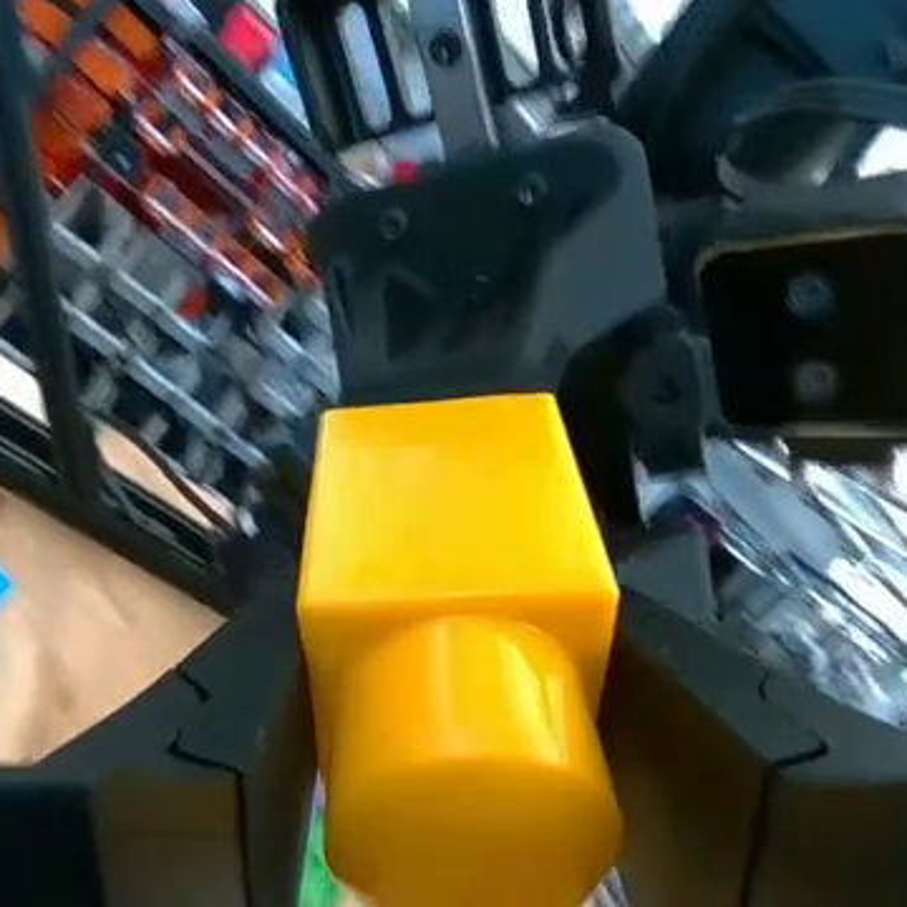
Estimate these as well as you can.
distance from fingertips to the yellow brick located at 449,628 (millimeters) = 32
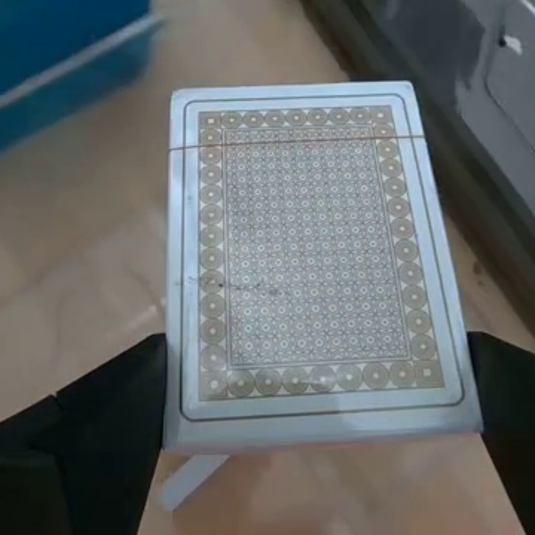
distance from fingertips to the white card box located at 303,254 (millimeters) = 22
